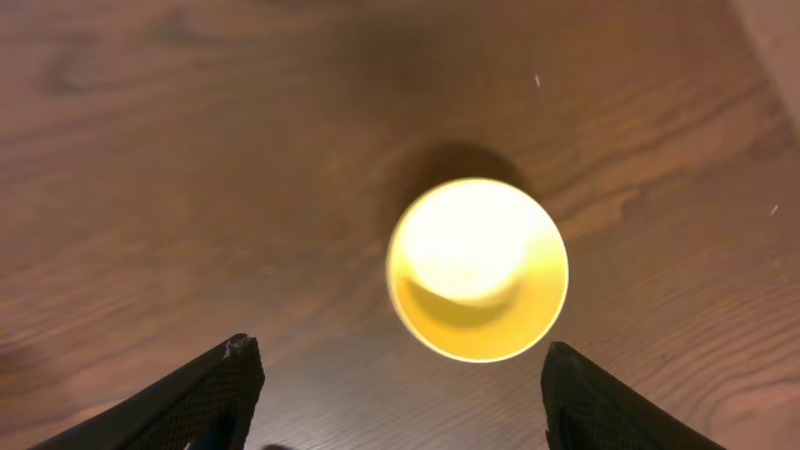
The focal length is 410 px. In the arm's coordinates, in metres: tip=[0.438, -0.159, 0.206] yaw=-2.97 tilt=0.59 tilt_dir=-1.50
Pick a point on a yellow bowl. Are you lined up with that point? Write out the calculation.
Yellow bowl: at (479, 329)
Where the gripper would land: (378, 314)
Gap right in the image ≈ 0.073 m
Gap up in the image ≈ -0.009 m
Image right, in the arm's axes = (cos(yaw), sin(yaw)) = (cos(-2.97), sin(-2.97)) = (-0.985, -0.171)
Image up, in the arm's axes = (-sin(yaw), cos(yaw)) = (0.171, -0.985)
Move = gap right * image right + gap up * image up = 0.073 * (-0.985, -0.171) + (-0.009) * (0.171, -0.985) = (-0.073, -0.004) m
Target = tip + move = (0.438, -0.159) + (-0.073, -0.004) = (0.365, -0.163) m
Distance to move = sqrt((-0.073)^2 + (-0.004)^2) = 0.073 m
Lined up (within 0.02 m)? 0.073 >= 0.02, so no
